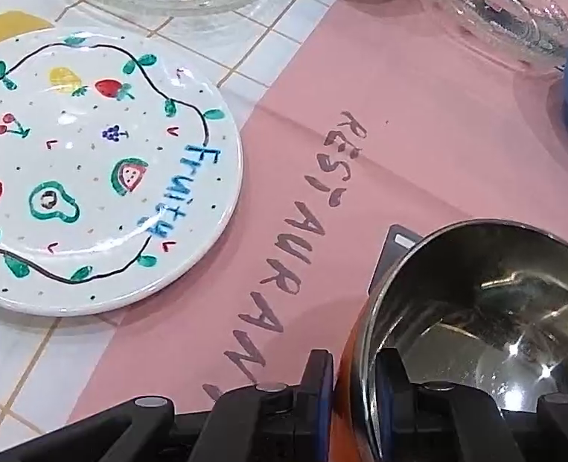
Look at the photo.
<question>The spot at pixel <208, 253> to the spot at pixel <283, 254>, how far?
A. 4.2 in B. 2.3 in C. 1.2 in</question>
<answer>C</answer>
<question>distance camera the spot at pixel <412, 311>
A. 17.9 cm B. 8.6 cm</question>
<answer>A</answer>
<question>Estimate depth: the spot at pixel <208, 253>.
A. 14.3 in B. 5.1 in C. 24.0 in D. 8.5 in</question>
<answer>D</answer>
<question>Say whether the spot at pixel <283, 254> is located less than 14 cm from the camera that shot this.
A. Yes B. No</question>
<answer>B</answer>
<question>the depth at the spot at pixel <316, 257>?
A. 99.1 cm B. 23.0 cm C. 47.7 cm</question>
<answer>B</answer>
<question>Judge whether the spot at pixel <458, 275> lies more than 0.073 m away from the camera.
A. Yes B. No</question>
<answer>A</answer>
